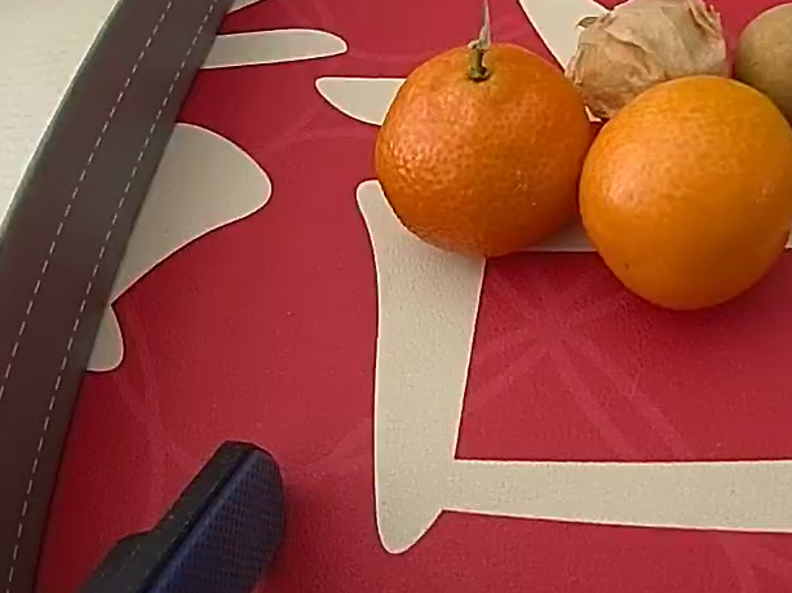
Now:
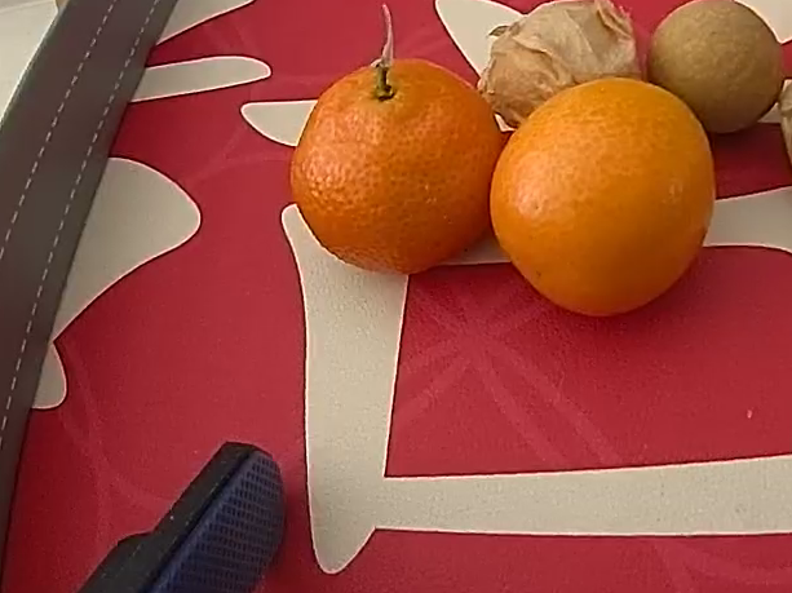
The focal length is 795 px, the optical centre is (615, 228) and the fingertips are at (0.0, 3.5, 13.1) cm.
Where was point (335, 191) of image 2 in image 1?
[424, 170]
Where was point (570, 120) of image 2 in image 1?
[668, 115]
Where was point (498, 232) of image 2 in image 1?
[586, 221]
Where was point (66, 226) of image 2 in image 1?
[131, 189]
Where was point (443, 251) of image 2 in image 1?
[527, 237]
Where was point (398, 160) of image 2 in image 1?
[492, 144]
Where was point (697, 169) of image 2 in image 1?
[787, 171]
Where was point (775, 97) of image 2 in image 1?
out of view
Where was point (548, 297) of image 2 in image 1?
[631, 289]
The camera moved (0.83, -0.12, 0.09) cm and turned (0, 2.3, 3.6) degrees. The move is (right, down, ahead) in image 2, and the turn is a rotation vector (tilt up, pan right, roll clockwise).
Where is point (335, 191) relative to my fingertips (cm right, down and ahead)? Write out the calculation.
Same point in image 1: (424, 170)
Lens distortion: too large to triangulate
Depth ≈ 11.6 cm
Right of the camera ≈ -4.3 cm
Down from the camera ≈ -0.6 cm
Offset = (right, down, depth) - fingertips = (-4.3, -0.6, 11.6) - (0.0, 3.5, 13.1) = (-4.3, -4.1, -1.5) cm
Between the fingers? no
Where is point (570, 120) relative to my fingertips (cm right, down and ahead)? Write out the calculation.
Same point in image 1: (668, 115)
Lens distortion: small
Without the rotation = (668, 115) rotated by (0, -2.3, -3.6) degrees = (629, 113)
Parallax in x = 629 - 570 = 59 px
Pixels from centre = 629 - 615 = 14 px
Depth = (focal length * move right - pixels from centre * move ahead) / parallax = (795 * 0.83 - 14 * 0.09) / 59 = (659.85 - 1.26) / 59 = 658.59 / 59 = 11.2 cm
Right of the camera = (x - centre x) * depth / focal length = (570 - 615) * 11.2 / 795 = -0.6 cm
Down from the camera = (y - centre y) * depth / focal length = (120 - 228) * 11.2 / 795 = -1.5 cm
Offset = (right, down, depth) - fingertips = (-0.6, -1.5, 11.2) - (0.0, 3.5, 13.1) = (-0.6, -5.0, -1.9) cm
Between the fingers? no
